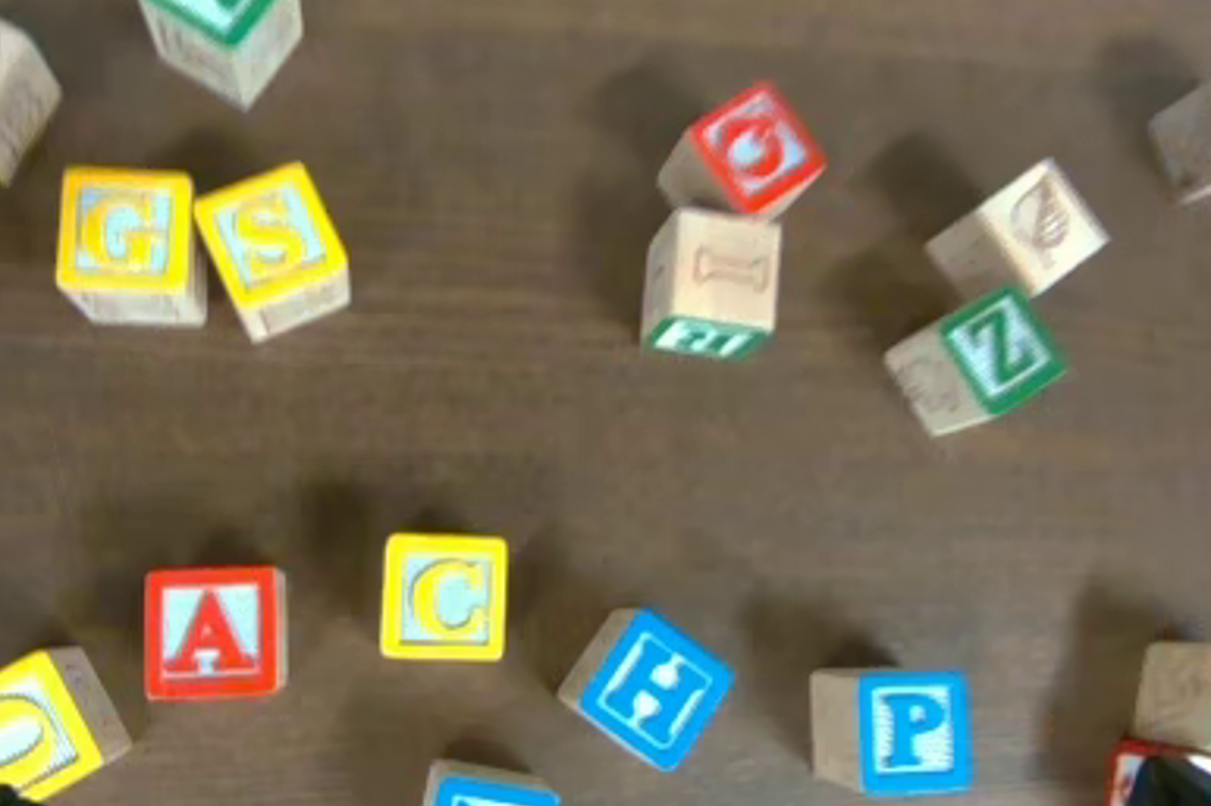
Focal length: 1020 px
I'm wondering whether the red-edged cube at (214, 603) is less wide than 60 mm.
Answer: yes
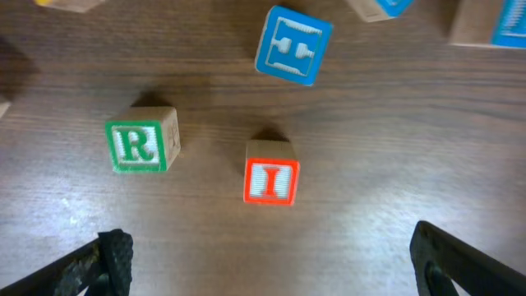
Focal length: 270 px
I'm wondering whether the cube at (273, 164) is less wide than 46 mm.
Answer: yes
